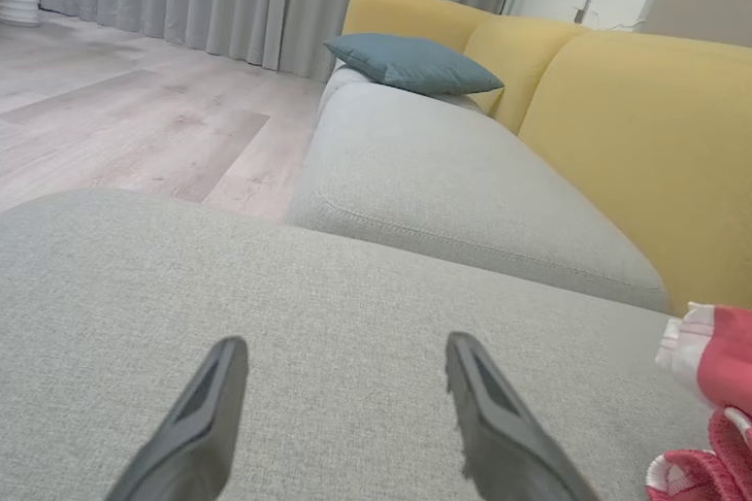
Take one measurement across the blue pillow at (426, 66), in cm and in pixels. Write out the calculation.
Physical size ≈ 64.6 cm
Endpoints: (327, 41), (503, 86)
Size in pixels = √((503 − 327)² + (86 − 41)²) = 182 px
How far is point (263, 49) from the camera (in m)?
3.452
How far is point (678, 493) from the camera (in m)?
0.254
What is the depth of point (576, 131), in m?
1.208
